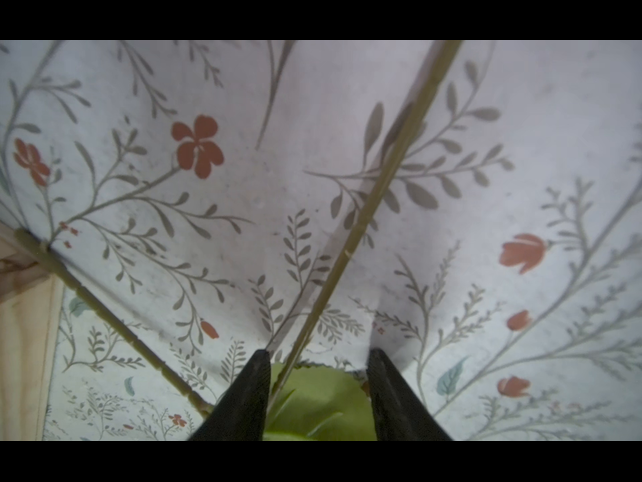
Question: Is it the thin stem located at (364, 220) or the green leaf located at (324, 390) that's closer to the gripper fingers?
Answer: the green leaf

